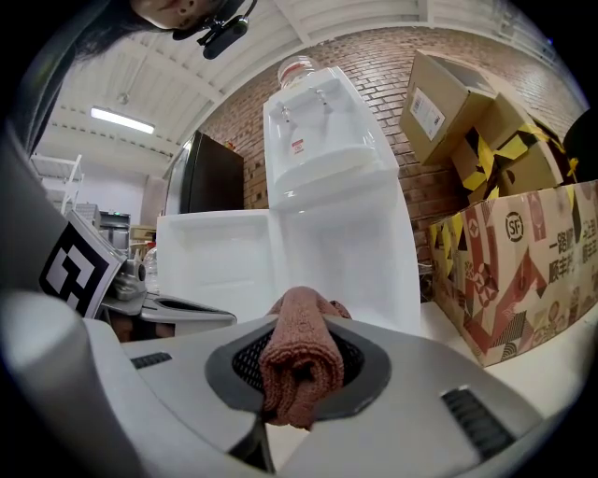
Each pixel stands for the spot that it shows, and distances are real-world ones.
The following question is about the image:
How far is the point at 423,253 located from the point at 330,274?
0.383 metres

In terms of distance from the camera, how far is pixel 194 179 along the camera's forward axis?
59.4 cm

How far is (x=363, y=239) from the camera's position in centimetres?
41.8

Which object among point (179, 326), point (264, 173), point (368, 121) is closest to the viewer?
point (179, 326)

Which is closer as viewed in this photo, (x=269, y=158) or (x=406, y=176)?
(x=269, y=158)

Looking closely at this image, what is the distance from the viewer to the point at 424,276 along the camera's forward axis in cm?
43.4

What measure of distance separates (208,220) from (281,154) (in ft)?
0.864

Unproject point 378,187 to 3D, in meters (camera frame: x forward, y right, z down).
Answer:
(0.259, 0.163, -0.106)

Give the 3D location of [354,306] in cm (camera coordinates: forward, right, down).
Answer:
(41.7, 17.9, 22.3)

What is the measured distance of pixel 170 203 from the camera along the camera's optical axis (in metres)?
0.634

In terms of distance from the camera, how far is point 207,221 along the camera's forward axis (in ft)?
0.993

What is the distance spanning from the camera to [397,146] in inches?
19.40

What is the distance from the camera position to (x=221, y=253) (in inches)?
12.88

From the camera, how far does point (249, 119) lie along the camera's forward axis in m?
1.044

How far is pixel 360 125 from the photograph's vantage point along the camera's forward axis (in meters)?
0.256

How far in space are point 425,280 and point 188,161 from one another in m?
1.219

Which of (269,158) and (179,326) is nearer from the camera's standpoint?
(179,326)

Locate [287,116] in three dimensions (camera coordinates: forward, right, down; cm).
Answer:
(32.3, -3.5, -34.5)

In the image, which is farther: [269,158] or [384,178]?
[269,158]

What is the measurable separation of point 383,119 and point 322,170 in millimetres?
650

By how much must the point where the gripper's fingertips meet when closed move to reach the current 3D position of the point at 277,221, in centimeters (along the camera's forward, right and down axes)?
(24.2, -5.0, -9.5)

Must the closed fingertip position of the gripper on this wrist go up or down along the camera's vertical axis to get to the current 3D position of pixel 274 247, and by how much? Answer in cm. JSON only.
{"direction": "up", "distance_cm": 3.1}

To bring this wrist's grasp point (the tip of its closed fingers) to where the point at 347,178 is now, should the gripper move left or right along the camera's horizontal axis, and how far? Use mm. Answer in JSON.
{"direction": "right", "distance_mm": 99}

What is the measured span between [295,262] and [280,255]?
43 mm

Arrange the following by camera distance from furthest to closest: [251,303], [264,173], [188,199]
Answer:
1. [264,173]
2. [188,199]
3. [251,303]

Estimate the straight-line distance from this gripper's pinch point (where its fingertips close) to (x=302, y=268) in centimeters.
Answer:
26.3

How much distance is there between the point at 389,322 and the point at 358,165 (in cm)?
37.8
